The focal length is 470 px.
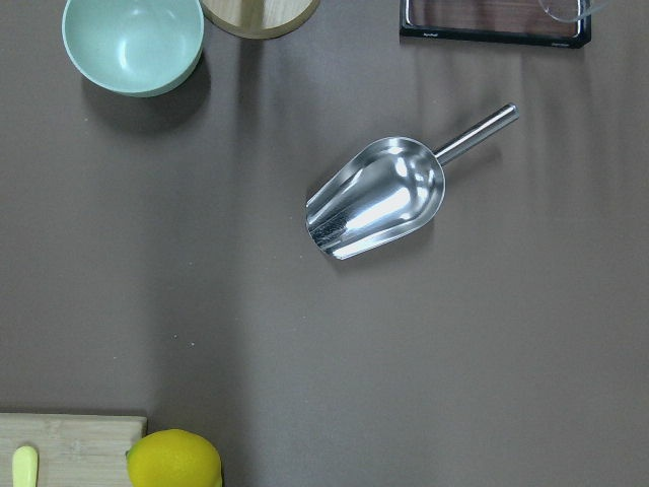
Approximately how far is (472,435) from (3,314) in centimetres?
49.6

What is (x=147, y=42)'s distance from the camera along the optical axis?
1.624 ft

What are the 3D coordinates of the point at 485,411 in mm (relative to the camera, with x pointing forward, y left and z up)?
(489, -166, -177)

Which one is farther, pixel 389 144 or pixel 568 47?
pixel 568 47

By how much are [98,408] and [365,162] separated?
365 millimetres

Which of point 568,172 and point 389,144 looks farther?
point 568,172

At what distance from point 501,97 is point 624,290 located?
0.814ft

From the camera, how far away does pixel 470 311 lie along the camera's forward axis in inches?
19.55

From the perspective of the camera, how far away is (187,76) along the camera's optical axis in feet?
1.543

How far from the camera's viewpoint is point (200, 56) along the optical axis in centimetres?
50.6

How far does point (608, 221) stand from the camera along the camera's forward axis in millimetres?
511

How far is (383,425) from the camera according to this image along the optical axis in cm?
48.3

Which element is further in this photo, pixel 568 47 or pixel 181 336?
pixel 568 47

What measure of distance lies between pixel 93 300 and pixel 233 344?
15.0cm

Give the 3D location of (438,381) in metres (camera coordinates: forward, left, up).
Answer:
(0.489, -0.117, -0.146)

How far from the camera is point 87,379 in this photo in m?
0.473

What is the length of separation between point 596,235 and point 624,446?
225 millimetres

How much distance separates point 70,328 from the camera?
1.563 ft

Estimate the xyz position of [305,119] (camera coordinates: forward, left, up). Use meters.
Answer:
(0.505, 0.022, 0.132)

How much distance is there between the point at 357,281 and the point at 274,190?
131mm

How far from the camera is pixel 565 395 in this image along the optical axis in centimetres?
49.4
